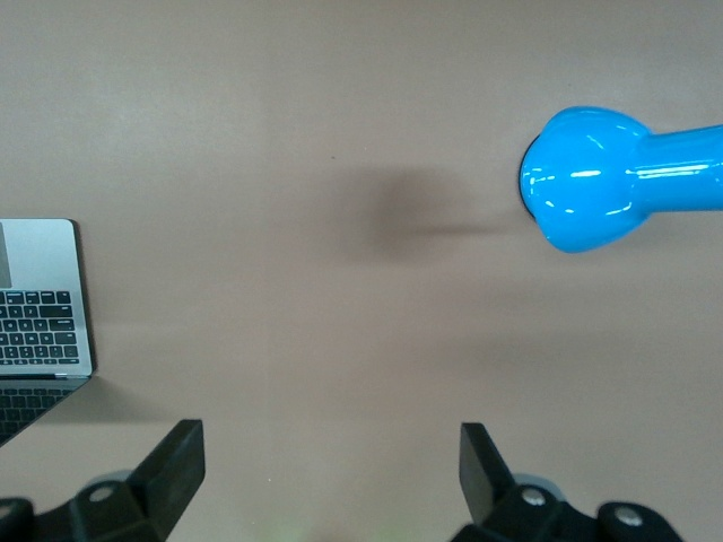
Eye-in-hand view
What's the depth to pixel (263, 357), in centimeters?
Around 59.7 cm.

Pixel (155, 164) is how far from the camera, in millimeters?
That's 542 mm.

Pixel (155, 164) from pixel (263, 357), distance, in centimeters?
Straight line: 28.5 cm.

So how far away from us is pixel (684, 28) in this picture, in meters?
Pixel (684, 28) sits about 0.538 m away.

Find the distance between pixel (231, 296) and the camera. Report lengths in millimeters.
Its depth is about 579 mm.

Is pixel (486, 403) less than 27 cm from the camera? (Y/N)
N.

